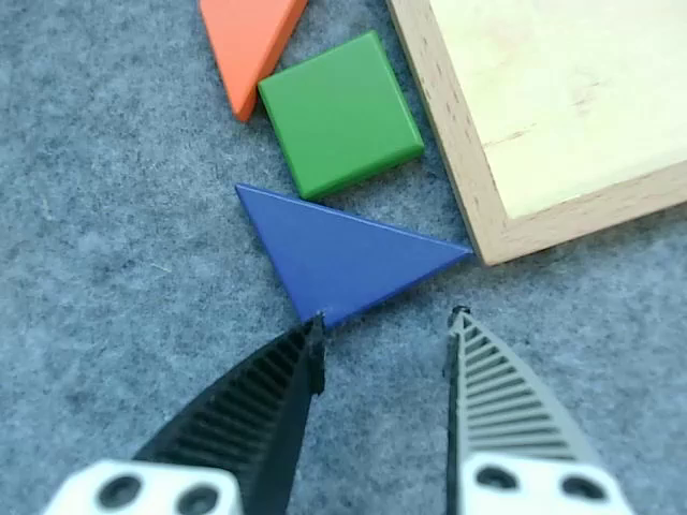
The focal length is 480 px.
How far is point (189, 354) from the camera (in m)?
0.136
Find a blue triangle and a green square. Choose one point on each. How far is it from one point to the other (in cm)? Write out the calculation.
Blue triangle: pixel (339, 263), depth ≈ 12.4 cm
Green square: pixel (337, 107), depth ≈ 12.7 cm
Difference in the image plane ≈ 4.1 cm
Depth difference = 12.7 - 12.4 = 0.3 cm
Total distance = sqrt(difference in the image plane^2 + depth difference^2) = sqrt(4.1^2 + 0.3^2) = 4.1 cm
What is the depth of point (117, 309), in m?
0.138
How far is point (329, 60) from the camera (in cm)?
12.9
